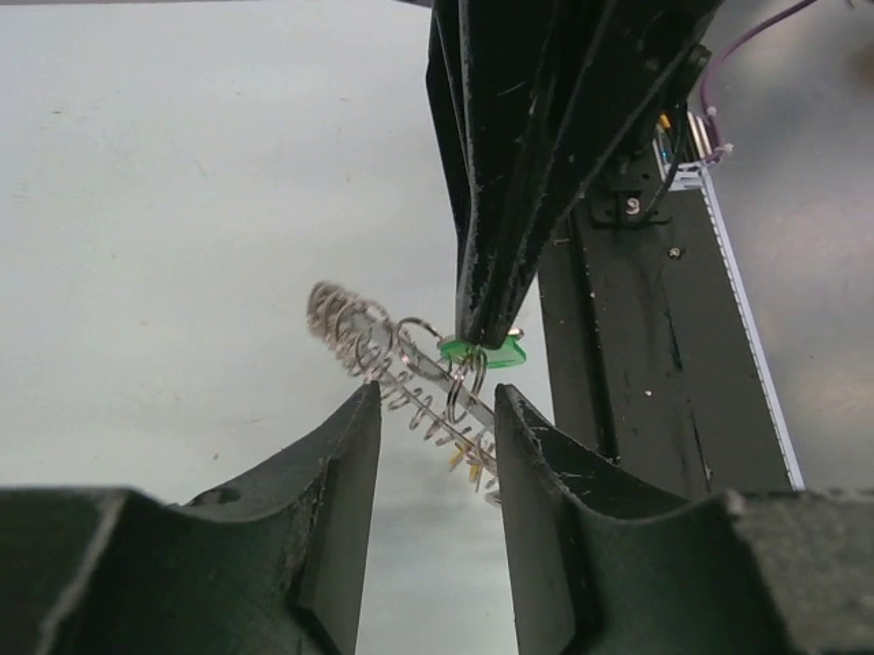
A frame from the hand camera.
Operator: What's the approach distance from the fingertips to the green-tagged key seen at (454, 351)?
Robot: 1.3 cm.
